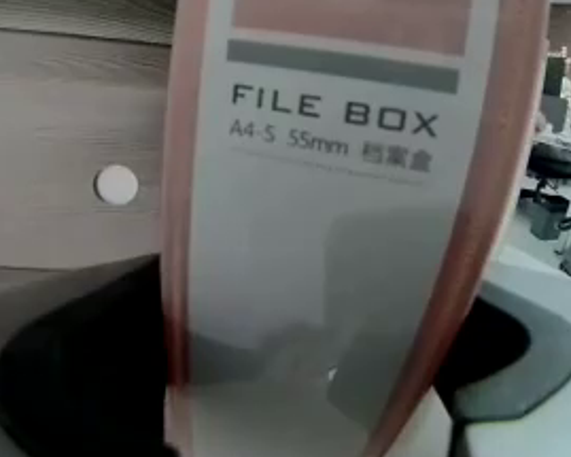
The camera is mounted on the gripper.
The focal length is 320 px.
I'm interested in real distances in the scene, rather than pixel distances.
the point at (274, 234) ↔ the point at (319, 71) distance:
0.04 metres.
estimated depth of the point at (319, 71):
0.06 metres.
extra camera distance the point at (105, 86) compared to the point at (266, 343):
0.19 metres.
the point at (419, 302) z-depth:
0.08 metres.
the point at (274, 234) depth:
0.08 metres.
